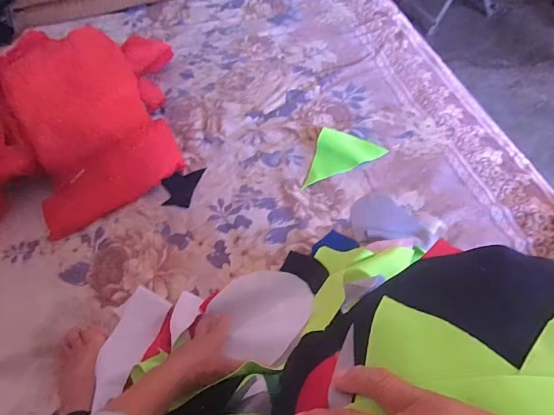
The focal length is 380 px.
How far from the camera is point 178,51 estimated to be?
1100 mm

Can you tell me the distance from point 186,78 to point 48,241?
0.518 m

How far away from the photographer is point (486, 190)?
2.282 feet

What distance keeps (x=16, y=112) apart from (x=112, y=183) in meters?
0.211

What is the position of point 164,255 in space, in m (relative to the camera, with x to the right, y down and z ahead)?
(-0.194, 0.085, 0.676)

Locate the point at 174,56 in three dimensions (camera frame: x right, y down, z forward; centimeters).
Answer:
(-27.7, -41.2, 108.3)

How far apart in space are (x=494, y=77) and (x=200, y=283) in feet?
6.160

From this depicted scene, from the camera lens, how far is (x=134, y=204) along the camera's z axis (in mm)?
750

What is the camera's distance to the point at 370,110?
87.1 centimetres

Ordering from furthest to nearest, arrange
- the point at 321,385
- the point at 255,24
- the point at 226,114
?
the point at 255,24 > the point at 226,114 > the point at 321,385

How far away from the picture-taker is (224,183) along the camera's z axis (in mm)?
771

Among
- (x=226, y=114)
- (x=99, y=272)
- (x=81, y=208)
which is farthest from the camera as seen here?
(x=226, y=114)

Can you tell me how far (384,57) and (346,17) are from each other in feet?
0.709

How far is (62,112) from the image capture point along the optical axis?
75.6 centimetres

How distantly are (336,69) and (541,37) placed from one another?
170.4 centimetres

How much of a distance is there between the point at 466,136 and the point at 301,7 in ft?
2.221

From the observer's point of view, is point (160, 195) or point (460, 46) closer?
point (160, 195)

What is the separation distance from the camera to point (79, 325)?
1.949 feet

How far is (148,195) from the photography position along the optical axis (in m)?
0.762

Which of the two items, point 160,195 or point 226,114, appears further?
point 226,114

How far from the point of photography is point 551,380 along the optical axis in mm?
195

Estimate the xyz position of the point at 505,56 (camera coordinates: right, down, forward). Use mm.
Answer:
(1189, -786, 1927)

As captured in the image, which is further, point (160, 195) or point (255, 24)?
point (255, 24)
